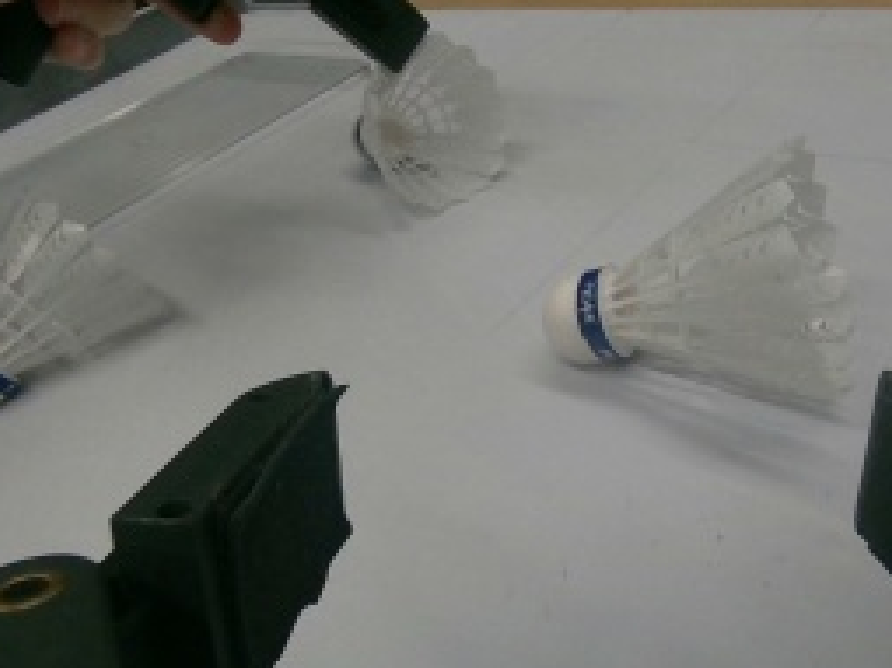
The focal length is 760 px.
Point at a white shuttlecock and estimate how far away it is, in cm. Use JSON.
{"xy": [725, 302], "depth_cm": 17.2}
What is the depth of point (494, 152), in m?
0.324
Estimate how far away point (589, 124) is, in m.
0.346
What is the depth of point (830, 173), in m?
0.272
